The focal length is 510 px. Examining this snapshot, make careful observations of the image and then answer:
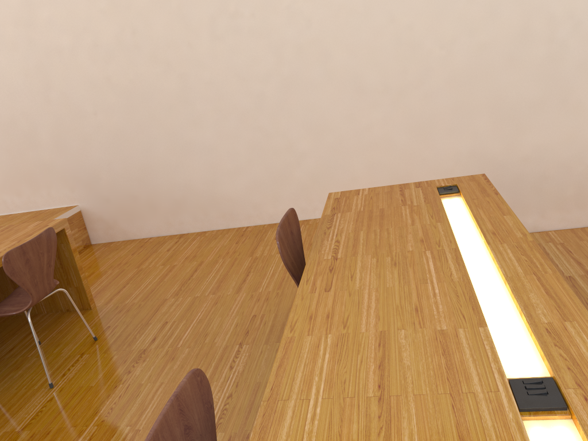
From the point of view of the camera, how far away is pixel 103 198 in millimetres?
4413

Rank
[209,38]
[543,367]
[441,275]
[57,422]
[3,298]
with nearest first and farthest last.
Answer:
[543,367], [441,275], [57,422], [3,298], [209,38]

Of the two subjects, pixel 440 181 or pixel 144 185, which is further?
pixel 144 185

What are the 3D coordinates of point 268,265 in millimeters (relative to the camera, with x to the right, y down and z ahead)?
(-171, 301, 3402)

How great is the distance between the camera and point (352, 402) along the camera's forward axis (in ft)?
3.51

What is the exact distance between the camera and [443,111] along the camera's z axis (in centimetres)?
372

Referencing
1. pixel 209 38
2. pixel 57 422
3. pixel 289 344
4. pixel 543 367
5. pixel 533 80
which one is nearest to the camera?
pixel 543 367

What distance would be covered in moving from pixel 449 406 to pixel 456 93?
3081 mm

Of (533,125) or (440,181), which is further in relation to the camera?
(533,125)

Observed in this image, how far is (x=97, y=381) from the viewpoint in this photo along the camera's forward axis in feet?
7.98

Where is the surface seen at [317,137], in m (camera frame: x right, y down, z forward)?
(0.18, -0.64, 3.94)

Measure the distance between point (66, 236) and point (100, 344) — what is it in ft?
2.37

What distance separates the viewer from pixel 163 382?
2.33 meters

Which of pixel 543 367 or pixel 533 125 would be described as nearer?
pixel 543 367

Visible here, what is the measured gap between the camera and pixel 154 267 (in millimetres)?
3737

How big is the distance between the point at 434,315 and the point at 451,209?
0.89 m

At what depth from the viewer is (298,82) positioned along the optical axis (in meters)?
3.82

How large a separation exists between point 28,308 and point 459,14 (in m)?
3.20

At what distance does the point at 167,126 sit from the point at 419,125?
6.49ft

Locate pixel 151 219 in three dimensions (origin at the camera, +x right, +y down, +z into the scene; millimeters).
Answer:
(-1230, -12, 4406)

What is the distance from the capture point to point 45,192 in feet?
14.7

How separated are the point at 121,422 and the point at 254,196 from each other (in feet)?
7.73

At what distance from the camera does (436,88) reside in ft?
12.1
